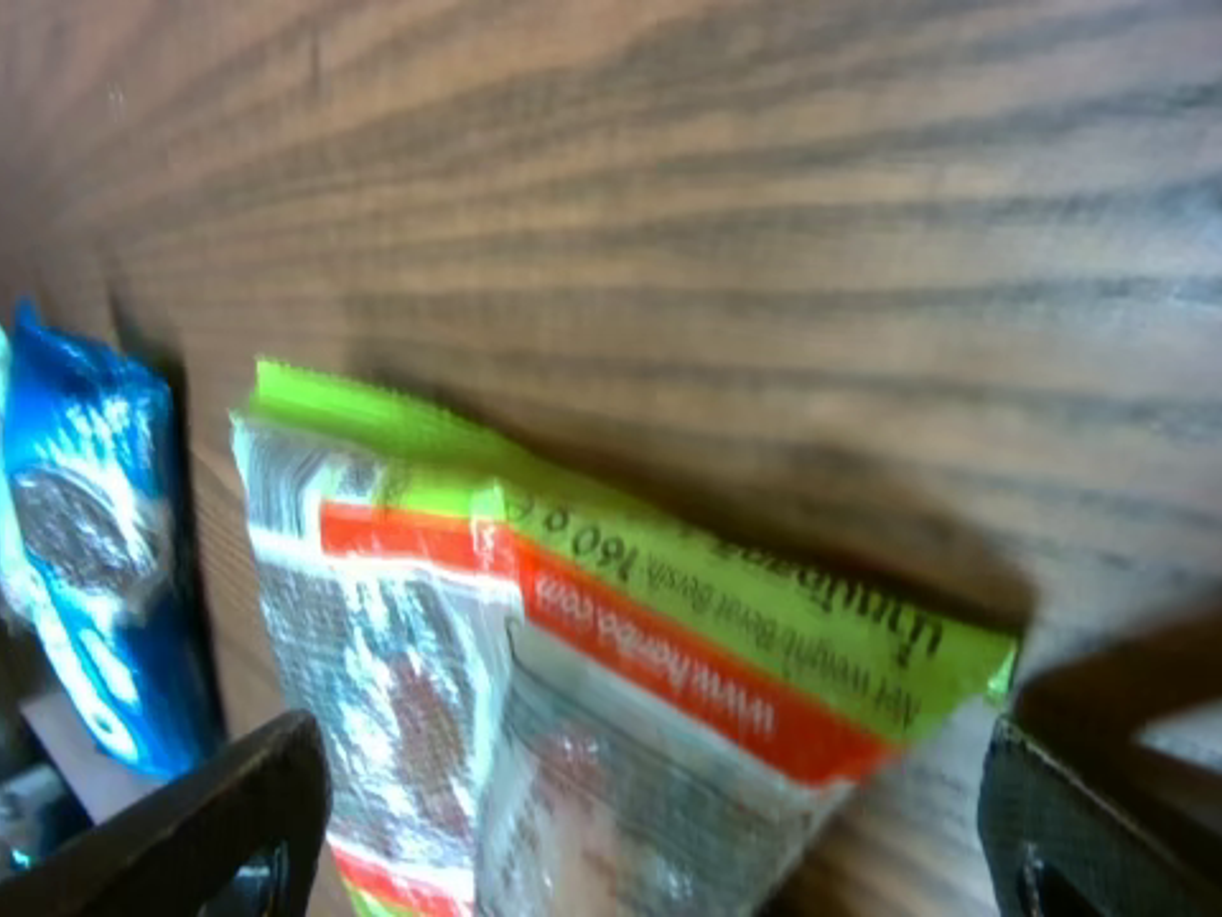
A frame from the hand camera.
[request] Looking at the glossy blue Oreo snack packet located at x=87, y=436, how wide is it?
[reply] approximately 4.7 centimeters
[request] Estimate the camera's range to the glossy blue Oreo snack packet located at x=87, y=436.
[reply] approximately 23.7 centimeters
